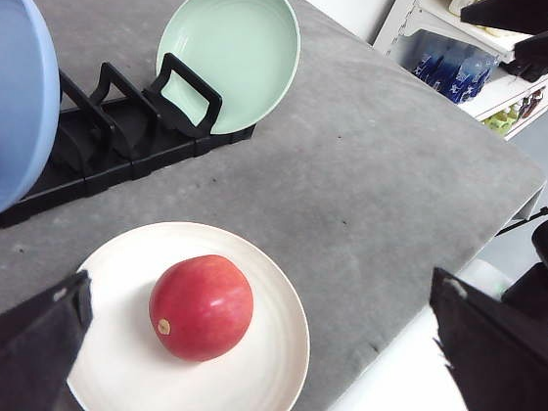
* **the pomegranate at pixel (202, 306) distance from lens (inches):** 12.4
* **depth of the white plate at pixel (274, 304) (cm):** 41.6
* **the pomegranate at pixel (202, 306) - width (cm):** 7.6
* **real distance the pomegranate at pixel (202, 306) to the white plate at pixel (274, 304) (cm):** 11.8
